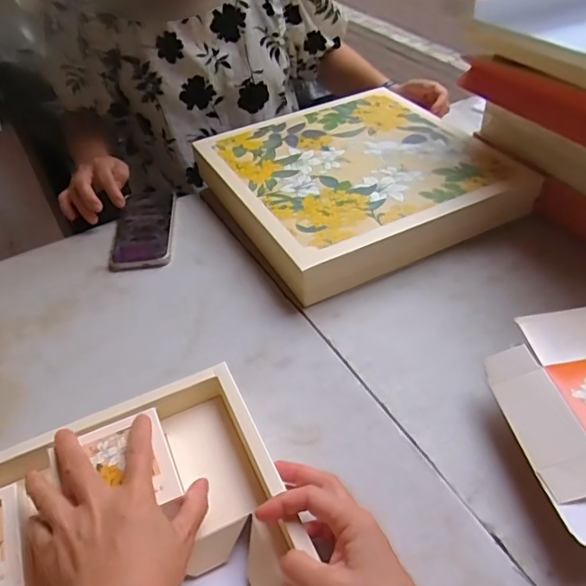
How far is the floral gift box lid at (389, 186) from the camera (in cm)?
74.2
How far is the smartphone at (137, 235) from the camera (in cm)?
72.9
